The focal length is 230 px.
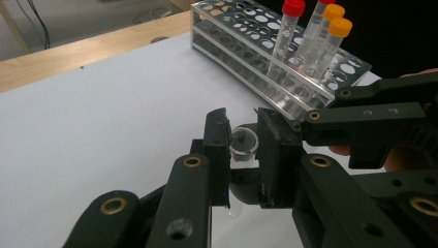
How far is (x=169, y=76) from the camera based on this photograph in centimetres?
33.3

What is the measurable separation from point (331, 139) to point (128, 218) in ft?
0.336

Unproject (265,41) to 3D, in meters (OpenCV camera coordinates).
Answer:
(0.060, -0.108, 0.293)

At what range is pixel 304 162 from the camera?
0.233 ft

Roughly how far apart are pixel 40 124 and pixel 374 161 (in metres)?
0.321

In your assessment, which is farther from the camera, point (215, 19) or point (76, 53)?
point (76, 53)

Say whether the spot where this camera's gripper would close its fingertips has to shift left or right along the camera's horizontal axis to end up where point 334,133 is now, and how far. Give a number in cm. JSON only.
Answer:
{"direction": "right", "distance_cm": 5.0}

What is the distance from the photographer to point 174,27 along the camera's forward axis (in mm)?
460

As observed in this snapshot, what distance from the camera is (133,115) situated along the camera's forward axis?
0.281 m

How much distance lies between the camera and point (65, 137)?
0.817 feet

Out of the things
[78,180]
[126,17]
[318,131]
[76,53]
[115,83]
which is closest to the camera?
[318,131]

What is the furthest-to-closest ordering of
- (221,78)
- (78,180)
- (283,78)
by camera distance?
(221,78) → (283,78) → (78,180)

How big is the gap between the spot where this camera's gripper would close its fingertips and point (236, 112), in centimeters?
19.2

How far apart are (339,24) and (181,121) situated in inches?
8.05

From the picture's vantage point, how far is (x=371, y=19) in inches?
23.29

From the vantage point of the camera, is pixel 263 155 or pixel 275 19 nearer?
pixel 263 155

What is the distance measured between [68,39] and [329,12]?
1718 millimetres

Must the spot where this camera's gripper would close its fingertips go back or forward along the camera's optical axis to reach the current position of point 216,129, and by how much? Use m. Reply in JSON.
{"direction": "back", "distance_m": 0.023}

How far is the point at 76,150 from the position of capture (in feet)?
0.791

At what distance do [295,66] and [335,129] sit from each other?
16.9cm

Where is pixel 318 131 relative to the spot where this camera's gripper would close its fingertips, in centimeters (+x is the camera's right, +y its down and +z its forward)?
(4.2, -0.3, 0.2)

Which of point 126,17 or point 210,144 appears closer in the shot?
point 210,144

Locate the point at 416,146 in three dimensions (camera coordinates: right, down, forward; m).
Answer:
(0.091, 0.010, 0.102)

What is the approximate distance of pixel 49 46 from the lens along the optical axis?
1290 mm

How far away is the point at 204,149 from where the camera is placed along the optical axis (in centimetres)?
8.1

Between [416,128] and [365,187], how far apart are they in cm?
5.0

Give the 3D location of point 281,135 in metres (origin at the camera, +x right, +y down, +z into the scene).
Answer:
(0.023, 0.004, 0.083)
